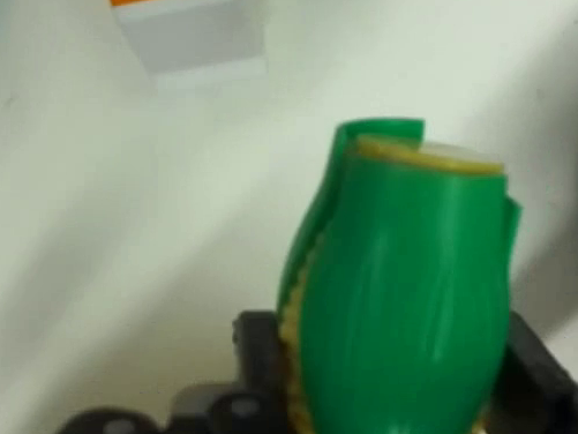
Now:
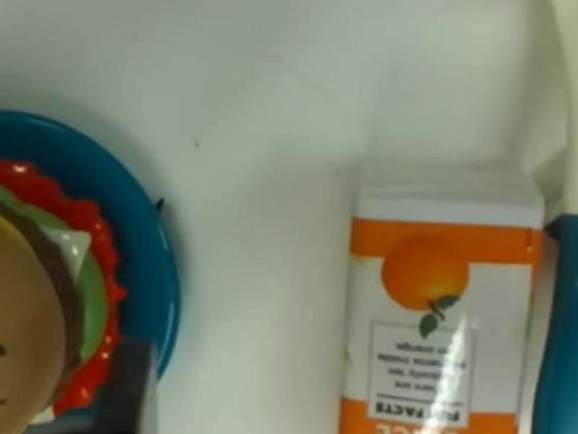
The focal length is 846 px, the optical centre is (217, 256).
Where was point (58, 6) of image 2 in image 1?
out of view
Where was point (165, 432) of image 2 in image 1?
[14, 45]
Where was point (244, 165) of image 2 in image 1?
out of view
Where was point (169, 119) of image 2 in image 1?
out of view
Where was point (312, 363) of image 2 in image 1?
out of view
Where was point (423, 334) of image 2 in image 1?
out of view
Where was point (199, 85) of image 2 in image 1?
out of view
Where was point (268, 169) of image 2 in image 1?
out of view
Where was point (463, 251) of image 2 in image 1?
out of view
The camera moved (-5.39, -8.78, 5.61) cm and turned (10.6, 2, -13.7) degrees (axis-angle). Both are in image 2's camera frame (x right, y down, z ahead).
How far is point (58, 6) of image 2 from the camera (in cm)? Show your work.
Same point in image 1: out of view, so can't triangulate
Depth by eye: about 22.5 cm
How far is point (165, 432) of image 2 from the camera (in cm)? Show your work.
Same point in image 1: (14, 45)
Lens distortion: small
With the camera's turn undone = (14, 45) rotated by (-10.6, -2, 13.7) degrees = (26, 159)
Shift in y = 159 - 432 = -273 px
Pixels from centre = 159 - 256 = -97 px
Depth = (focal length * move down - pixels from centre * move ahead) / shift = (846 * (-8.78) - (-97) * 5.61) / (-273) = (-7427.88 - (-544.17)) / (-273) = -6883.71 / (-273) = 25.2 cm
